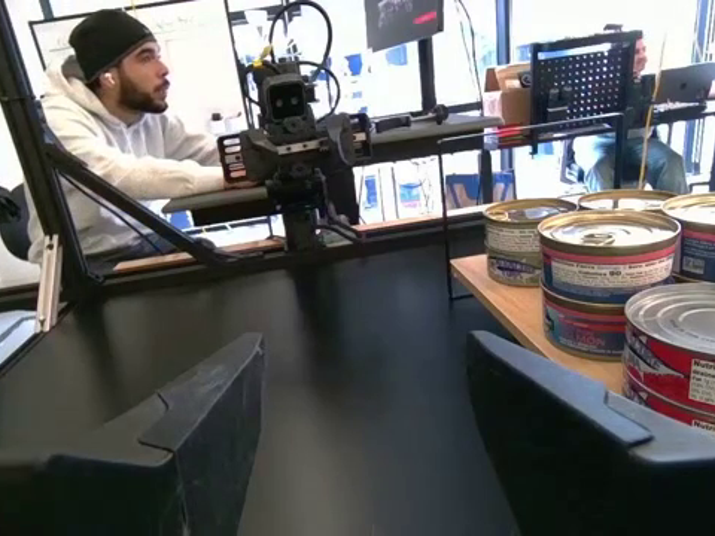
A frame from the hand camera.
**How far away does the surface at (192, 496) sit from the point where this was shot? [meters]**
0.063 m

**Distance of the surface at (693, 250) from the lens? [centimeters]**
33.6 cm

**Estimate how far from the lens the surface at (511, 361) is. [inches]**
3.5 in

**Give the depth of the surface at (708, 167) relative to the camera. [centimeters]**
323.5 cm

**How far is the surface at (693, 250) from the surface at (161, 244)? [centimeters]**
73.7 cm

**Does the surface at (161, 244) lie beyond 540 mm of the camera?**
yep

